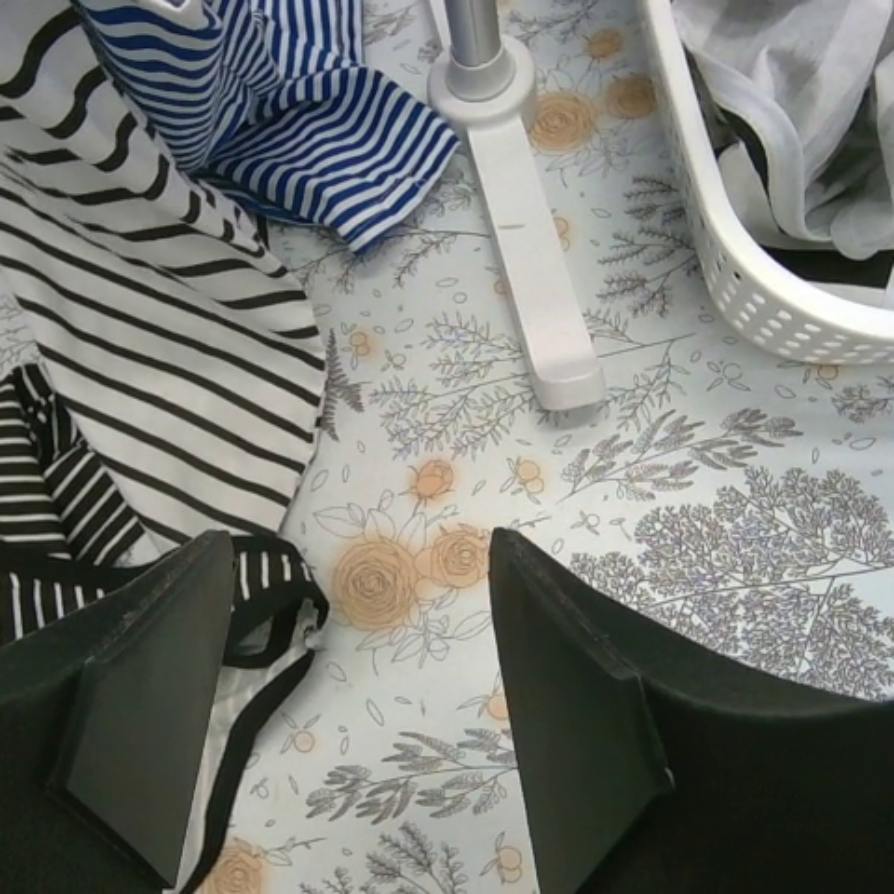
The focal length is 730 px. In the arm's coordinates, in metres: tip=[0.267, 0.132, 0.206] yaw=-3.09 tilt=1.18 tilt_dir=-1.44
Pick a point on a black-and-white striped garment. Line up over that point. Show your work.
Black-and-white striped garment: at (176, 336)
Where the gripper would land: (444, 622)
Offset right in the picture ≈ -0.130 m
Offset up in the picture ≈ 0.143 m
Picture right, in the arm's axes = (cos(yaw), sin(yaw)) = (cos(-3.09), sin(-3.09)) = (-0.999, -0.052)
Picture up, in the arm's axes = (-sin(yaw), cos(yaw)) = (0.052, -0.999)
Move = offset right * picture right + offset up * picture up = -0.130 * (-0.999, -0.052) + 0.143 * (0.052, -0.999) = (0.137, -0.136) m
Target = tip + move = (0.267, 0.132) + (0.137, -0.136) = (0.404, -0.004) m
Length of the move = sqrt(0.137^2 + (-0.136)^2) = 0.193 m
Lined up before the move (within 0.02 m)? 0.193 >= 0.02, so no
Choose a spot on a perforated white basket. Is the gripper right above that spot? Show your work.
Perforated white basket: at (751, 287)
Where the gripper would land: (444, 622)
Offset right in the picture ≈ 0.130 m
Offset up in the picture ≈ 0.121 m
Picture right, in the arm's axes = (cos(yaw), sin(yaw)) = (cos(-3.09), sin(-3.09)) = (-0.999, -0.052)
Picture up, in the arm's axes = (-sin(yaw), cos(yaw)) = (0.052, -0.999)
Move = offset right * picture right + offset up * picture up = 0.130 * (-0.999, -0.052) + 0.121 * (0.052, -0.999) = (-0.124, -0.128) m
Target = tip + move = (0.267, 0.132) + (-0.124, -0.128) = (0.143, 0.004) m
Length of the move = sqrt((-0.124)^2 + (-0.128)^2) = 0.178 m
Lined up (within 0.02 m)? 0.178 >= 0.02, so no
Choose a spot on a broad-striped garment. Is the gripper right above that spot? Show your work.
Broad-striped garment: at (263, 101)
Where the gripper would land: (444, 622)
Offset right in the picture ≈ -0.083 m
Offset up in the picture ≈ 0.270 m
Picture right, in the arm's axes = (cos(yaw), sin(yaw)) = (cos(-3.09), sin(-3.09)) = (-0.999, -0.052)
Picture up, in the arm's axes = (-sin(yaw), cos(yaw)) = (0.052, -0.999)
Move = offset right * picture right + offset up * picture up = -0.083 * (-0.999, -0.052) + 0.270 * (0.052, -0.999) = (0.097, -0.265) m
Target = tip + move = (0.267, 0.132) + (0.097, -0.265) = (0.364, -0.133) m
Length of the move = sqrt(0.097^2 + (-0.265)^2) = 0.282 m
Lined up (within 0.02 m)? 0.282 >= 0.02, so no
